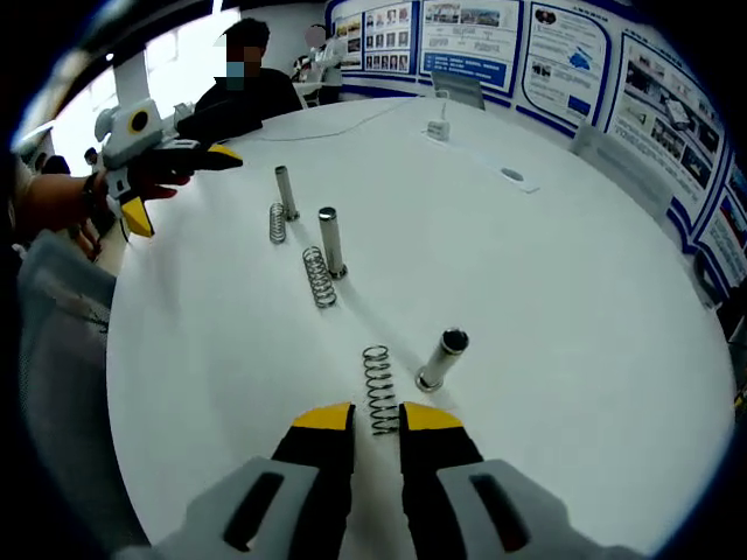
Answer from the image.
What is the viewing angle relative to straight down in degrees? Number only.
40
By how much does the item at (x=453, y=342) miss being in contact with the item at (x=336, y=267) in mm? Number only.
90
